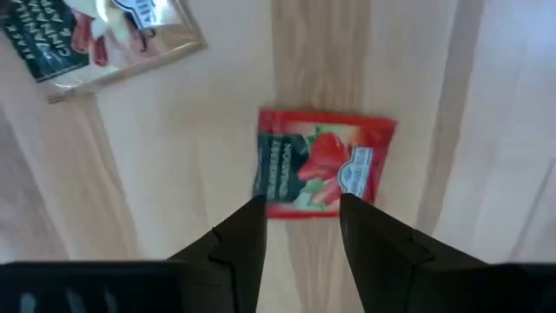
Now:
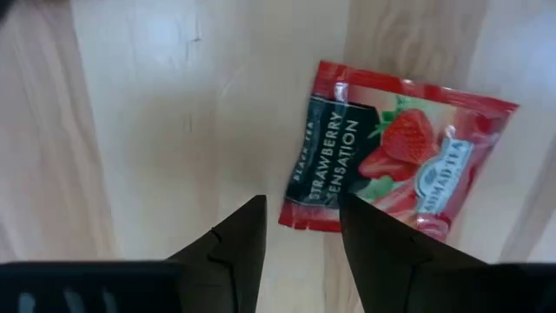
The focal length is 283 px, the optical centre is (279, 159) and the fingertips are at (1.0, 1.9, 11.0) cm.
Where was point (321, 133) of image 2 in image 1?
[268, 155]
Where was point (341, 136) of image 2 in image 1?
[282, 155]
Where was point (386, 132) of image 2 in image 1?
[311, 149]
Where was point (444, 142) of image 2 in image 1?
[352, 150]
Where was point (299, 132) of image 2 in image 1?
[253, 155]
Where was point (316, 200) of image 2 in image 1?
[272, 198]
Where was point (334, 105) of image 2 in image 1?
[274, 136]
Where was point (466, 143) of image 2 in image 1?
[367, 150]
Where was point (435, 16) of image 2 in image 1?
[332, 72]
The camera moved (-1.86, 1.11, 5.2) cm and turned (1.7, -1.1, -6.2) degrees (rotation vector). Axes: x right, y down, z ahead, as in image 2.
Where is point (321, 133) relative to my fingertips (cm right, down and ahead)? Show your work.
Same point in image 1: (268, 155)
Lens distortion: small
With the camera's turn undone = (268, 155) rotated by (-1.7, 1.1, 6.2) degrees = (273, 163)
Disparity in x = 273 - 321 = -48 px
Pixels from centre = 273 - 279 = -6 px
Depth = (focal length * move right - pixels from centre * move ahead) / disparity = (283 * (-1.86) - (-6) * 5.2) / (-48) = (-526.38 - (-31.2)) / (-48) = -495.18 / (-48) = 10.3 cm
Right of the camera = (x - centre x) * depth / focal length = (321 - 279) * 10.3 / 283 = 1.5 cm
Down from the camera = (y - centre y) * depth / focal length = (133 - 159) * 10.3 / 283 = -0.9 cm
Offset = (right, down, depth) - fingertips = (1.5, -0.9, 10.3) - (1.0, 1.9, 11.0) = (0.5, -2.8, -0.7) cm
Between the fingers? no
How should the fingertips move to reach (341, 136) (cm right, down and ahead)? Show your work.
Same point in image 1: (282, 155)
Lens distortion: small
With the camera's turn undone = (282, 155) rotated by (-1.7, 1.1, 6.2) degrees = (287, 164)
Disparity in x = 287 - 341 = -54 px
Pixels from centre = 287 - 279 = 8 px
Depth = (focal length * move right - pixels from centre * move ahead) / disparity = (283 * (-1.86) - 8 * 5.2) / (-54) = (-526.38 - 41.6) / (-54) = -567.98 / (-54) = 10.5 cm
Right of the camera = (x - centre x) * depth / focal length = (341 - 279) * 10.5 / 283 = 2.3 cm
Down from the camera = (y - centre y) * depth / focal length = (136 - 159) * 10.5 / 283 = -0.9 cm
Offset = (right, down, depth) - fingertips = (2.3, -0.9, 10.5) - (1.0, 1.9, 11.0) = (1.3, -2.8, -0.5) cm
Between the fingers? no
